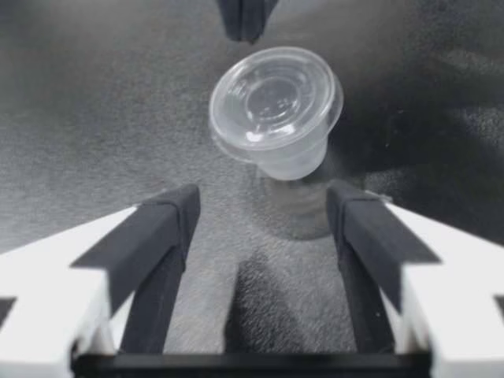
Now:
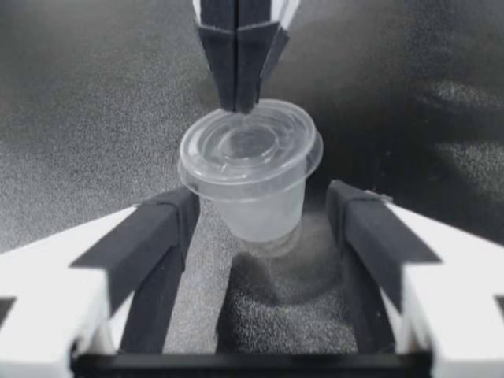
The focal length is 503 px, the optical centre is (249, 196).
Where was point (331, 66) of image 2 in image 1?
[345, 34]
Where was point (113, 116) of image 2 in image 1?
[137, 89]
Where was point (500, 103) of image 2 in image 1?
out of view
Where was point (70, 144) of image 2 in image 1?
[98, 116]
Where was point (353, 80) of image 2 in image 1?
[366, 47]
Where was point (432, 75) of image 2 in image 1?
[441, 39]
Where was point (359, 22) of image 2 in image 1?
out of view
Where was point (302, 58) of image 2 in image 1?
[316, 28]
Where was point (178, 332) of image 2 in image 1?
[205, 279]
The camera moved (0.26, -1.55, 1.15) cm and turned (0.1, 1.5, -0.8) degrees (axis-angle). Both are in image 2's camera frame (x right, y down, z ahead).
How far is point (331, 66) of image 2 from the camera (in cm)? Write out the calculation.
Same point in image 1: (345, 34)
Lens distortion: small
Corrected for the turn = (345, 34) rotated by (-0.1, -1.5, 0.8) degrees = (334, 37)
Shift in y = 37 - 66 = -29 px
Pixels from centre = 37 - 196 = -159 px
Depth = (focal length * move down - pixels from centre * move ahead) / shift = (503 * (-1.55) - (-159) * 1.15) / (-29) = (-779.65 - (-182.85)) / (-29) = -596.8 / (-29) = 20.6 cm
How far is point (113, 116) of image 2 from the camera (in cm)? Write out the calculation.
Same point in image 1: (137, 89)
Lens distortion: small
Corrected for the turn = (137, 89) rotated by (-0.1, -1.5, 0.8) degrees = (125, 88)
Shift in y = 88 - 116 = -28 px
Pixels from centre = 88 - 196 = -108 px
Depth = (focal length * move down - pixels from centre * move ahead) / shift = (503 * (-1.55) - (-108) * 1.15) / (-28) = (-779.65 - (-124.2)) / (-28) = -655.45 / (-28) = 23.4 cm
